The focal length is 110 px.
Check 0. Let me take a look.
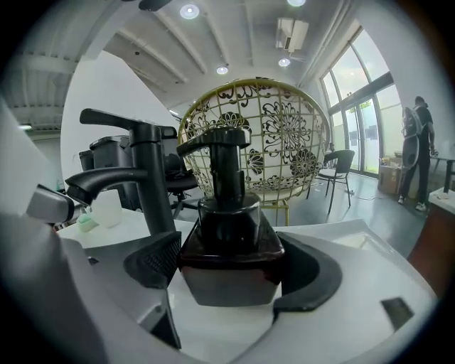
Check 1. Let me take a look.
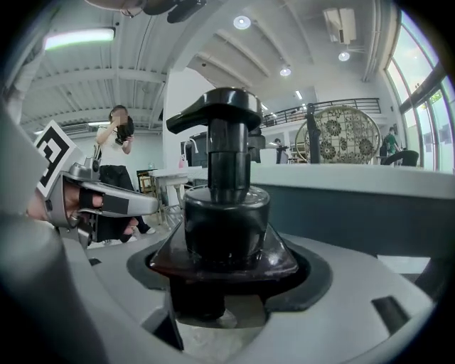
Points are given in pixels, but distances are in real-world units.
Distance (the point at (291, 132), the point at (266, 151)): 228.1 inches
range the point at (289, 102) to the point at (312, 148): 248.8 inches
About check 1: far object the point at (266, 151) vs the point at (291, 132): The point at (291, 132)
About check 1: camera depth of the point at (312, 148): 13.4 inches
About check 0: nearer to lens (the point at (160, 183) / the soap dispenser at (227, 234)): The soap dispenser at (227, 234)
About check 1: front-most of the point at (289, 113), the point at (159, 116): The point at (159, 116)
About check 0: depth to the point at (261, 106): 7.2 inches
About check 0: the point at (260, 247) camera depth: 3.1 inches
